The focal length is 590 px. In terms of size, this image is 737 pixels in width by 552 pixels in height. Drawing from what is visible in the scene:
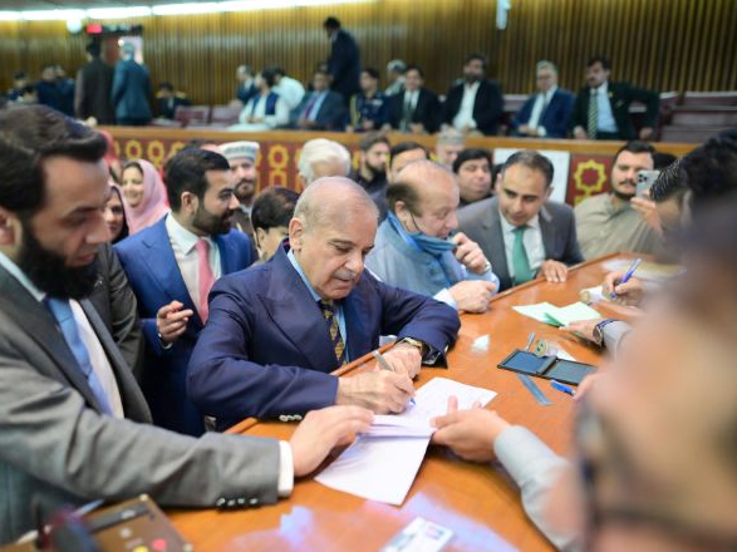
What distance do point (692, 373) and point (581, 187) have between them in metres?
5.48

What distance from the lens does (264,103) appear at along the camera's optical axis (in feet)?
32.1

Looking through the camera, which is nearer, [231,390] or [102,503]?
[102,503]

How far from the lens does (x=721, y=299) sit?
1.36ft

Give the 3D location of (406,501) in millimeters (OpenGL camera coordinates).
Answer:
(75, -453, -1184)

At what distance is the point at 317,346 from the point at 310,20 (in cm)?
1297

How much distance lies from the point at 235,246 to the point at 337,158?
150 centimetres

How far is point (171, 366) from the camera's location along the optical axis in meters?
2.53

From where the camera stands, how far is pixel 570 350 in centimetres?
215

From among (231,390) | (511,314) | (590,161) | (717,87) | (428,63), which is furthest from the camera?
(428,63)

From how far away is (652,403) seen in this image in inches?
17.1

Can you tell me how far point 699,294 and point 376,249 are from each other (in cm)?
241

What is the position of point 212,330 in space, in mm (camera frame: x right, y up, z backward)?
(-456, -160, -1703)

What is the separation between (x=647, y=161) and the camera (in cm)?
436

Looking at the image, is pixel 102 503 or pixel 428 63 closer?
pixel 102 503

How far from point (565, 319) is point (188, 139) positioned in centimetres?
611

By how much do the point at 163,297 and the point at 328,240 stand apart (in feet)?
3.61

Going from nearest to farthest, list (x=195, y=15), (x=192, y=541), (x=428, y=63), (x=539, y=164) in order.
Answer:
(x=192, y=541), (x=539, y=164), (x=428, y=63), (x=195, y=15)

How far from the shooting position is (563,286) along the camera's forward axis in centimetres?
306

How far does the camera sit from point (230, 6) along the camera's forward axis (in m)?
14.1

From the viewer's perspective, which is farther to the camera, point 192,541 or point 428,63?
point 428,63

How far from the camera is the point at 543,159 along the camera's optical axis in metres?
3.47

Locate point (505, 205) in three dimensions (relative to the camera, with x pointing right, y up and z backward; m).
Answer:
(0.82, 0.42, -3.54)
